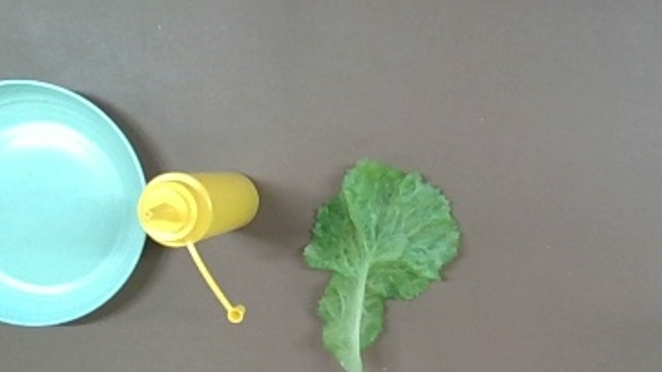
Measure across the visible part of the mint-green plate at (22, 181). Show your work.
Real span: about 19.7 cm
Edge pixels: (20, 80), (27, 324)
Apparent span = sqrt((27 - 20)^2 + (324 - 80)^2) = 244 px
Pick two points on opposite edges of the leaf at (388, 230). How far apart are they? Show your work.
Real span: about 14.2 cm
Edge pixels: (321, 316), (428, 182)
Apparent span = sqrt((428 - 321)^2 + (316 - 182)^2) = 171 px
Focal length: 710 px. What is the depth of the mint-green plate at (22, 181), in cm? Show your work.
Depth = focal length * real span / apparent span = 710 * 19.7 / 244 = 57.3 cm
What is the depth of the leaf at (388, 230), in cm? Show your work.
Depth = focal length * real span / apparent span = 710 * 14.2 / 171 = 59.0 cm
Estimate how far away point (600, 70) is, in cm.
56.8
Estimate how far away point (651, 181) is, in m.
0.579
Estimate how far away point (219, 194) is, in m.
0.483
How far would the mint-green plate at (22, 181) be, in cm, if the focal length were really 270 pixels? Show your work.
Depth = focal length * real span / apparent span = 270 * 19.7 / 244 = 21.8 cm
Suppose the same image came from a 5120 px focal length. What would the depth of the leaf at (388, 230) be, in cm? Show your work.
Depth = focal length * real span / apparent span = 5120 * 14.2 / 171 = 425.2 cm
